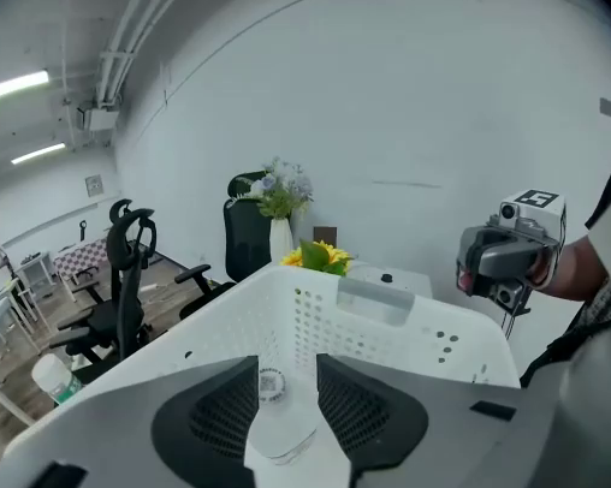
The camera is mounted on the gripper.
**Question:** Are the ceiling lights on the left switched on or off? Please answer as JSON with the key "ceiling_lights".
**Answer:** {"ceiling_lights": "on"}

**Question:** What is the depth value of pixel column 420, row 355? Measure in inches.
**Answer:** 6.3

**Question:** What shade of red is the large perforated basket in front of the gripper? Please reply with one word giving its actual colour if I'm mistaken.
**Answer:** White

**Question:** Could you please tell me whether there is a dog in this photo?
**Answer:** No, there isn't.

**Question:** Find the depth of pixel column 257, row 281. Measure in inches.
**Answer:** 8.1

